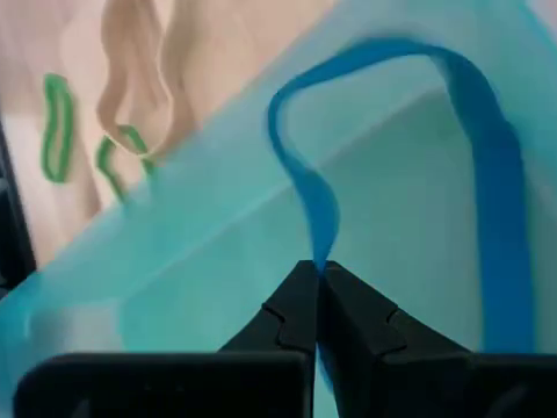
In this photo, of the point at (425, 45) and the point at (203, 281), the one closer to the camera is the point at (425, 45).
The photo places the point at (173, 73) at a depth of 20.8 cm.
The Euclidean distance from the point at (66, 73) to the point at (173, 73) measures 10.6 cm.
